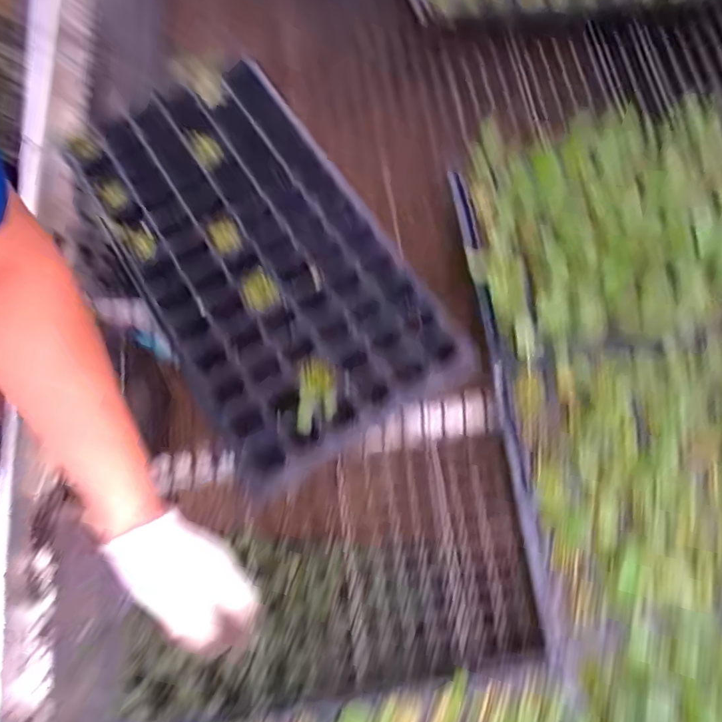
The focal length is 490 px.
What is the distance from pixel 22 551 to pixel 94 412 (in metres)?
0.243

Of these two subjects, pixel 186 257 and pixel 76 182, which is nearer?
pixel 186 257

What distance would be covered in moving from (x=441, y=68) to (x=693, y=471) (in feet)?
2.067

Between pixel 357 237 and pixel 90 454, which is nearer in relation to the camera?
pixel 90 454

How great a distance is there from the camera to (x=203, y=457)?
1.774 ft

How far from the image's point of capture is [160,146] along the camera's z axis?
640 mm

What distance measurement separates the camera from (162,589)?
0.378m

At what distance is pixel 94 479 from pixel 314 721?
0.285m

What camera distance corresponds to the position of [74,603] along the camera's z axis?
2.879 ft

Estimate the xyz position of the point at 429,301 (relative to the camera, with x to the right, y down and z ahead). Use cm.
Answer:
(7.8, -6.5, 55.7)

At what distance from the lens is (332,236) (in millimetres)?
589

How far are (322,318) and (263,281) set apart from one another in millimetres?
79

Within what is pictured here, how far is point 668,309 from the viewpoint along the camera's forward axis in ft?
1.647

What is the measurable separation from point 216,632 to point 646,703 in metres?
0.378

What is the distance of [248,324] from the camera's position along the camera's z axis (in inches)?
21.61

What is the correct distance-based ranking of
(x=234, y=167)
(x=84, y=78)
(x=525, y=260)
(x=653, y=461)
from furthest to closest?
1. (x=84, y=78)
2. (x=234, y=167)
3. (x=525, y=260)
4. (x=653, y=461)

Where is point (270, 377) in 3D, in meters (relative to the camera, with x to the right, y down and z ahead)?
(-0.093, 0.019, 0.520)

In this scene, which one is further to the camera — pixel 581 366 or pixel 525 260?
pixel 525 260

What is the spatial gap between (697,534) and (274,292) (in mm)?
497

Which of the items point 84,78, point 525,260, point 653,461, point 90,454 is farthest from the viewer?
point 84,78

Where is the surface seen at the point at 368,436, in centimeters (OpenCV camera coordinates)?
(0.9, 8.6, 54.7)

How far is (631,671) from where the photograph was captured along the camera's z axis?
411 millimetres

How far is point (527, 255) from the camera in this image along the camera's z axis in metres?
0.553
